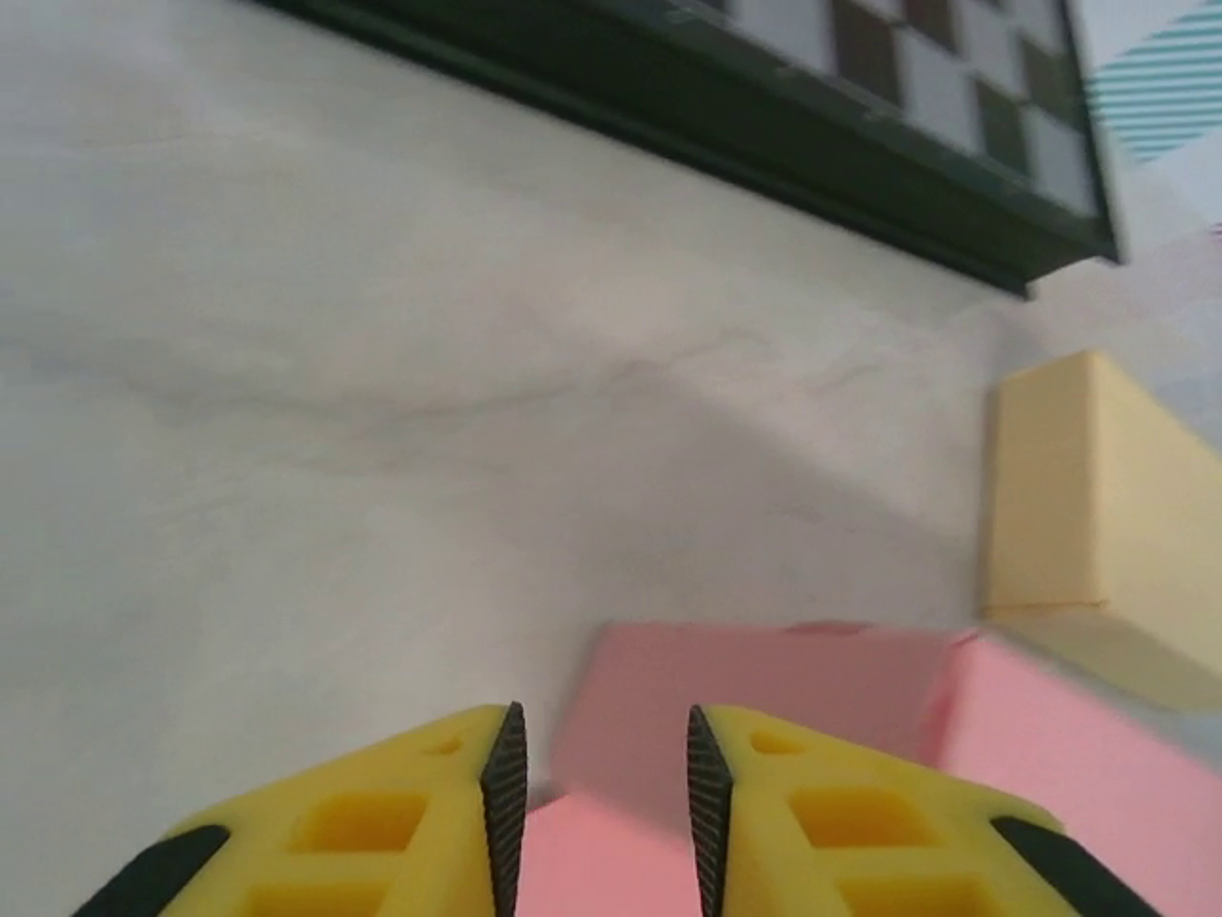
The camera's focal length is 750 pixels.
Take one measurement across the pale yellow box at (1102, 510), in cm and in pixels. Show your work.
Physical size ≈ 13.1 cm
Edges: (1102, 354), (1102, 677)
Size in the image = 677 - 354 = 323 px
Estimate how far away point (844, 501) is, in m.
0.256
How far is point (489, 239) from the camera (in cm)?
20.4
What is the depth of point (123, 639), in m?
0.142
